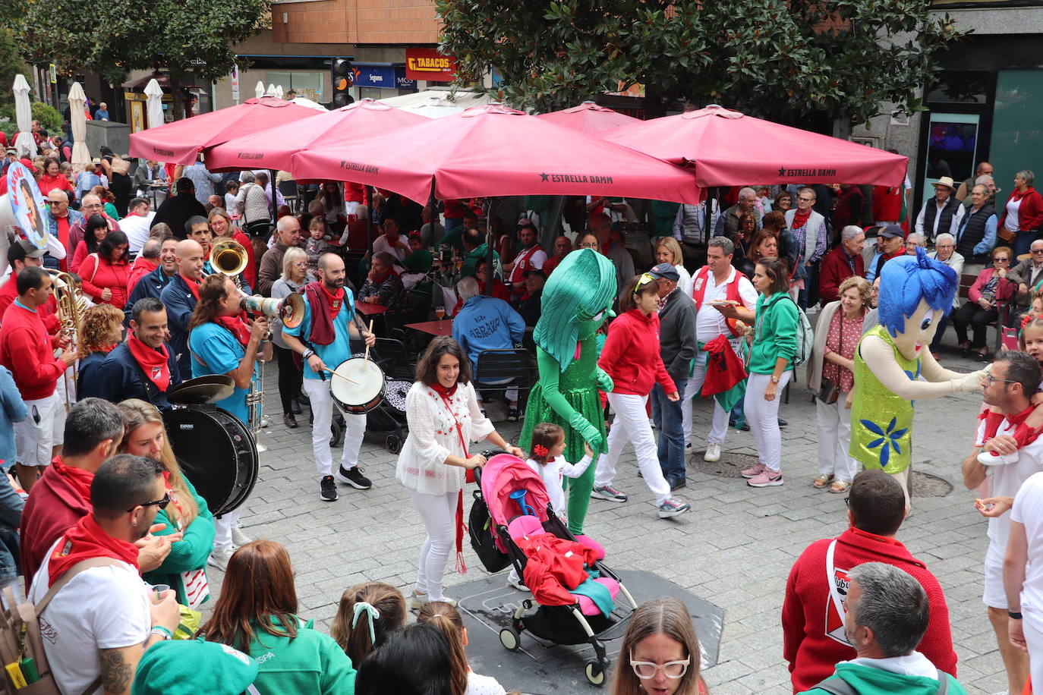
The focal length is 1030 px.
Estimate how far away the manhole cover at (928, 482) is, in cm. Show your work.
Endpoints: (909, 483), (953, 486)
True size ≈ 36.0 cm
Apparent size = √((953 - 909)² + (486 - 483)²) = 44 px
Distance = focal length · true size / apparent size = 1030 · 36.0 / 44 = 842.7 cm
